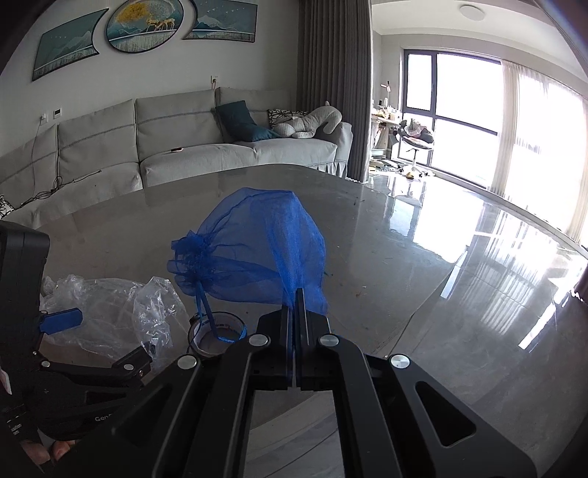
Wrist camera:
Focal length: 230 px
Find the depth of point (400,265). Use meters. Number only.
0.29
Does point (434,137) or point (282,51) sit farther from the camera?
point (434,137)
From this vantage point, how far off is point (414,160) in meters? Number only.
2.87
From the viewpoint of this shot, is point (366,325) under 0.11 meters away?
no
